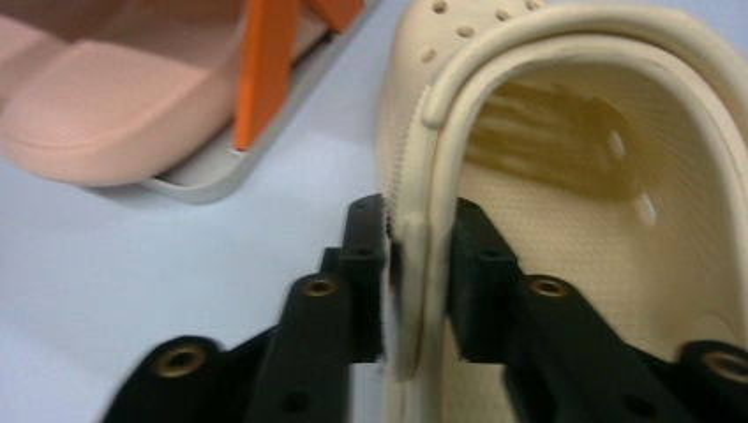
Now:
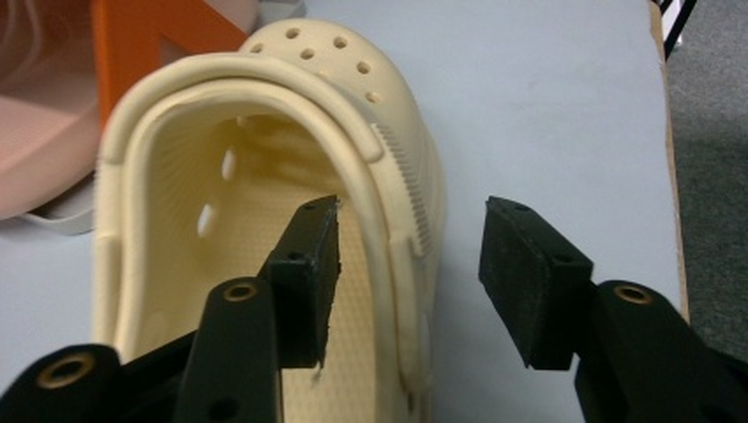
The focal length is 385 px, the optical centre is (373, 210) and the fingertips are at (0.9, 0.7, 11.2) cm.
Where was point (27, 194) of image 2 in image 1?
[159, 156]
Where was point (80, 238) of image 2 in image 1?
[205, 209]
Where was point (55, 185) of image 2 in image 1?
[185, 147]
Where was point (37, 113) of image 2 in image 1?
[160, 64]
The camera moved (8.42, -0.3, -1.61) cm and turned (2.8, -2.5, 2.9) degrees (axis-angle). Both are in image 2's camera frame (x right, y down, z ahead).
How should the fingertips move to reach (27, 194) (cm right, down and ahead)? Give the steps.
In image 1: (159, 156)
Lens distortion: small
Corrected for the turn = (159, 156) rotated by (-2.8, 2.5, -2.9) degrees = (180, 186)
Disparity in x = 180 − 27 = 153 px
Pixels from centre = 180 − 373 = -193 px
Depth = (focal length × move right − pixels from centre × move ahead) / disparity = (385 × 8.42 − (-193) × (-1.61)) / 153 = (3241.7 − 310.73) / 153 = 2930.97 / 153 = 19.2 cm
Right of the camera = (x − centre x) × depth / focal length = (27 − 373) × 19.2 / 385 = -17.3 cm
Down from the camera = (y − centre y) × depth / focal length = (194 − 210) × 19.2 / 385 = -0.8 cm
From the fingertips = (right, down, depth) − fingertips = (-17.3, -0.8, 19.2) − (0.9, 0.7, 11.2) = (-18.2, -1.5, 8.0) cm
Between the fingers? no
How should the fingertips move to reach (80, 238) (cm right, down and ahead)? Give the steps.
In image 1: (205, 209)
Lens distortion: small
Corrected for the turn = (205, 209) rotated by (-2.8, 2.5, -2.9) degrees = (225, 236)
Disparity in x = 225 − 80 = 145 px
Pixels from centre = 225 − 373 = -148 px
Depth = (focal length × move right − pixels from centre × move ahead) / disparity = (385 × 8.42 − (-148) × (-1.61)) / 145 = (3241.7 − 238.28) / 145 = 3003.42 / 145 = 20.7 cm
Right of the camera = (x − centre x) × depth / focal length = (80 − 373) × 20.7 / 385 = -15.8 cm
Down from the camera = (y − centre y) × depth / focal length = (238 − 210) × 20.7 / 385 = 1.5 cm
From the fingertips = (right, down, depth) − fingertips = (-15.8, 1.5, 20.7) − (0.9, 0.7, 11.2) = (-16.7, 0.8, 9.5) cm
Between the fingers? no
